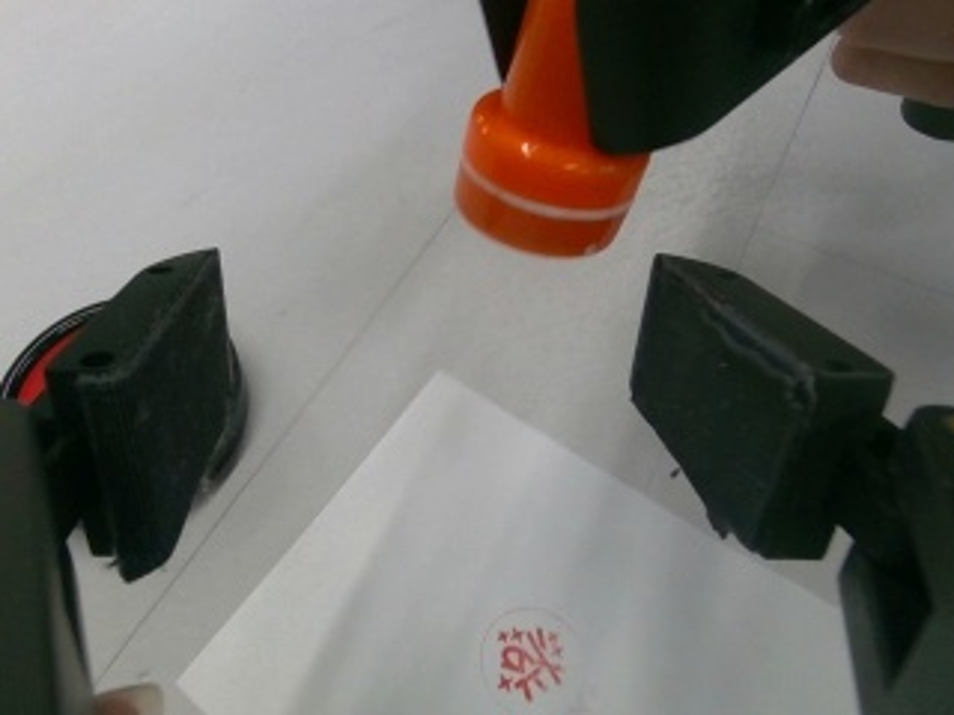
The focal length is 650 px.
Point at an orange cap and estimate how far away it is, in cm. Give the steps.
Position in the image: (547, 189)
Endpoints: (487, 95), (641, 173)
Size in the image = √((641 - 487)² + (173 - 95)²) = 173 px
Real size ≈ 2.4 cm
Depth = focal length · real size / size in the image = 650 · 2.4 / 173 = 9.0 cm
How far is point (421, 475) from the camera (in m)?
0.174
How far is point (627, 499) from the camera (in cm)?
16.8
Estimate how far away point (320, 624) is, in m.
0.154
